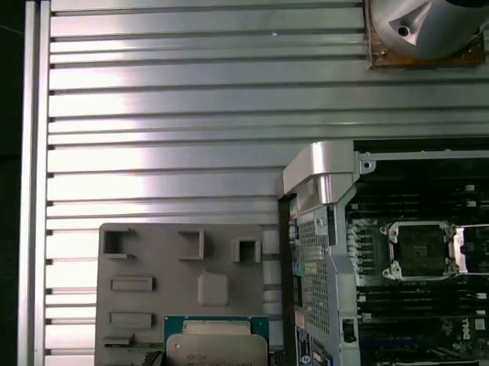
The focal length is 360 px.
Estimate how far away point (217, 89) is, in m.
0.507
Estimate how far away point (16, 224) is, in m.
1.330
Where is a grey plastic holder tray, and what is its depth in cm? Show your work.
Pixel: (160, 270)
Endpoints: (97, 302), (262, 305)
Apparent size = √((262 − 97)² + (305 − 302)²) = 165 px
Actual size ≈ 21.6 cm
Depth = focal length × actual size ÷ apparent size = 360 × 21.6 ÷ 165 = 47.1 cm
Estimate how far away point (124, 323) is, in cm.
46.4
